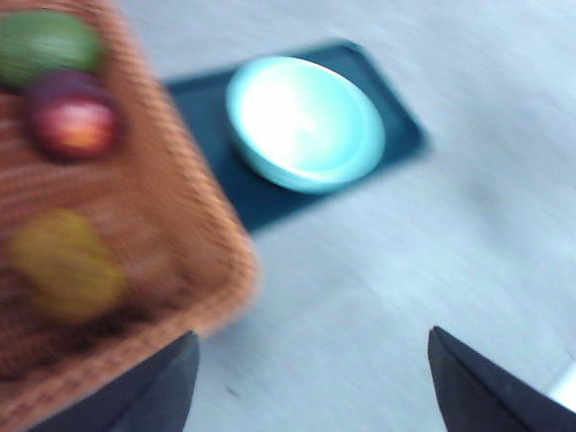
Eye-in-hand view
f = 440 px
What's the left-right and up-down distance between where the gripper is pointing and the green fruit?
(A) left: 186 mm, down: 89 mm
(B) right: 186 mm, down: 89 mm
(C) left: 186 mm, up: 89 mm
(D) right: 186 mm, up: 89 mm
C

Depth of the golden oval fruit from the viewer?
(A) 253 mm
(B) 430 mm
A

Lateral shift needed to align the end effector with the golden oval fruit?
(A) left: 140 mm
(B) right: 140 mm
A

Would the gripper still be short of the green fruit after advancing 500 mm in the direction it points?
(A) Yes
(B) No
B

